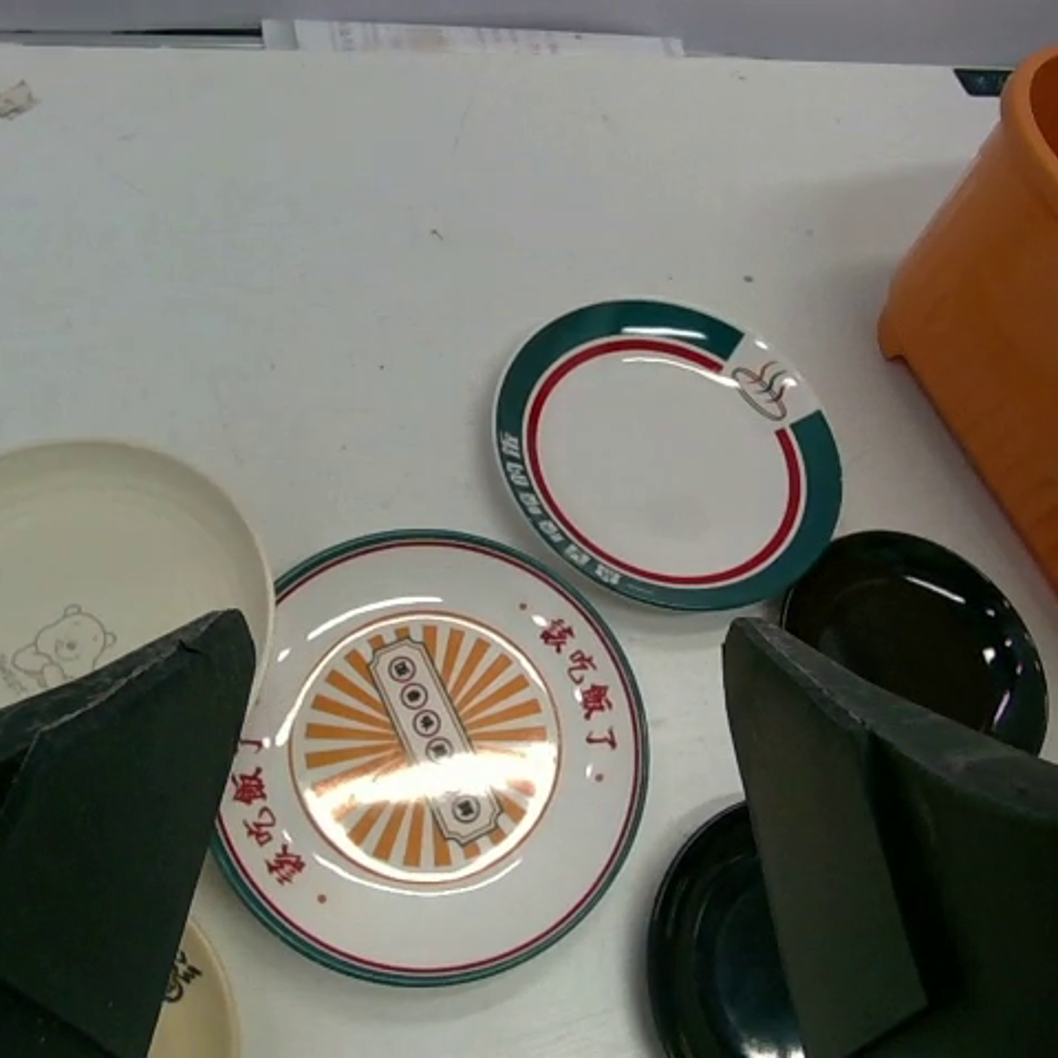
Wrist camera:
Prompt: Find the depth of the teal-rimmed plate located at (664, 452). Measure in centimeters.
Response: 49.4 centimeters

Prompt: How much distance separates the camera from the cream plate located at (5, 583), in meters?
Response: 0.393 meters

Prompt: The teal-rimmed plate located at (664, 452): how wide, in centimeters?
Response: 19.5 centimeters

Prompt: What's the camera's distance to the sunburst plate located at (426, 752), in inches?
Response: 15.5 inches

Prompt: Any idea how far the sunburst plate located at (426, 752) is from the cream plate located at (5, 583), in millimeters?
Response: 208 millimeters

